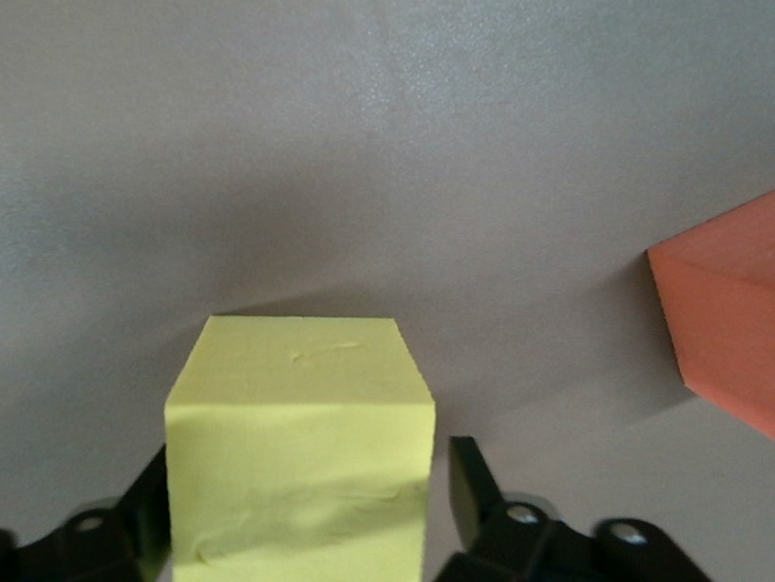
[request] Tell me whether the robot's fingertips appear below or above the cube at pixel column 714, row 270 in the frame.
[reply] below
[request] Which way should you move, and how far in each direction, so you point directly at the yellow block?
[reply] left: 0.2 centimetres, up: 3.2 centimetres
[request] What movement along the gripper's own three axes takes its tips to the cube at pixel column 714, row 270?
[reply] right: 12.1 centimetres, up: 5.9 centimetres, back: 0.3 centimetres
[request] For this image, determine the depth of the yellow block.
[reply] about 11.3 centimetres
